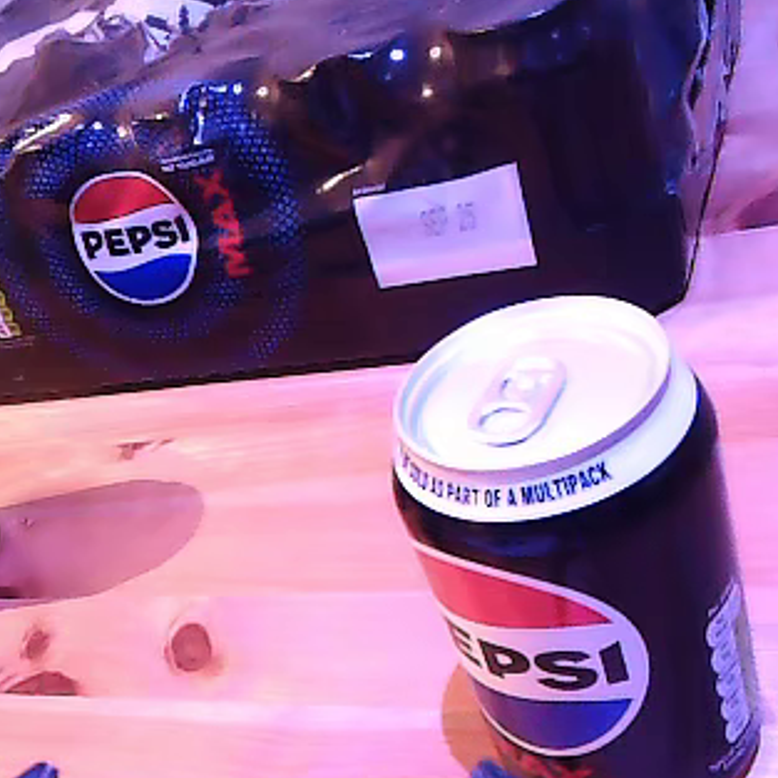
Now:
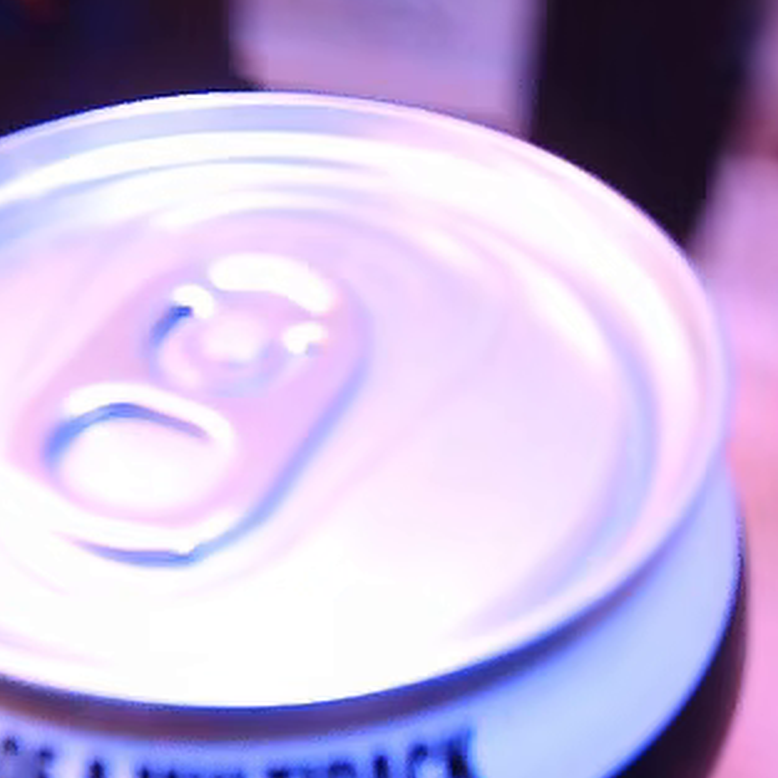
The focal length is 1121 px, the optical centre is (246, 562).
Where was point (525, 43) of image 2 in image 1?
[527, 221]
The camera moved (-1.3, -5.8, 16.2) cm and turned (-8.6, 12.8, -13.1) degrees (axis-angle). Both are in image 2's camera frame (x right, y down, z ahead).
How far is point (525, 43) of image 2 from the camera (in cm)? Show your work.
In image 1: (527, 221)
Lens distortion: small
Without the rotation = (527, 221) rotated by (8.6, -12.8, 13.1) degrees = (370, 92)
Shift in x = 370 - 525 = -155 px
Pixels from centre = 370 - 246 = 124 px
Depth = (focal length · move right - pixels from centre · move ahead) / shift = (1121 · (-1.3) - 124 · 16.2) / (-155) = (-1457.3 - 2008.8) / (-155) = -3466.1 / (-155) = 22.4 cm
